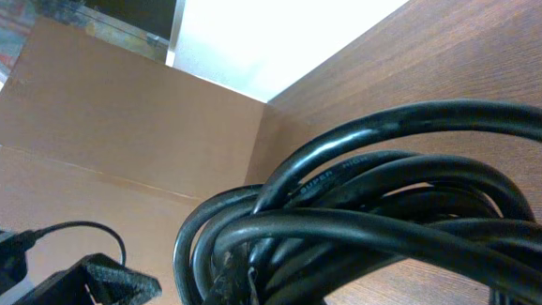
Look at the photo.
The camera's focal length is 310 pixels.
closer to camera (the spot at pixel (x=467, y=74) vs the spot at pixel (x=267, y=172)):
The spot at pixel (x=467, y=74)
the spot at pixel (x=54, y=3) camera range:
0.962 meters
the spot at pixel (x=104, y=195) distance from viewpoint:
0.913 meters
